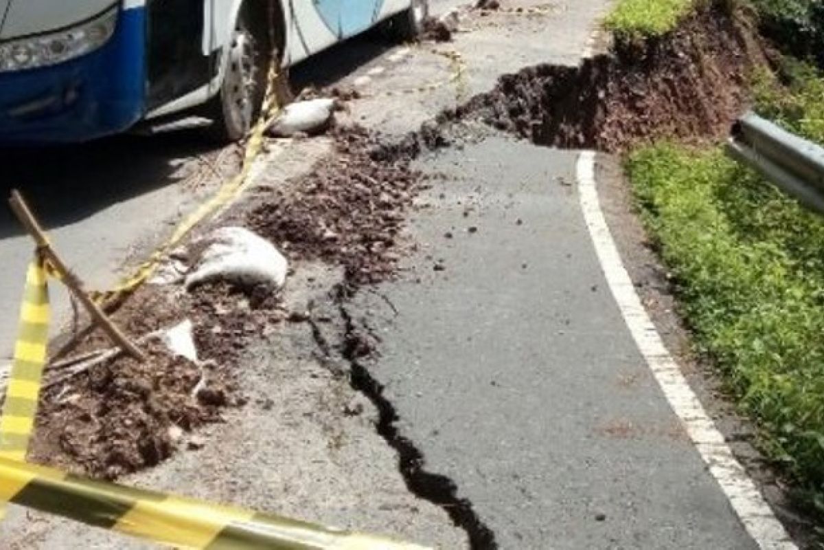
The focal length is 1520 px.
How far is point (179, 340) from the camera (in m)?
5.941
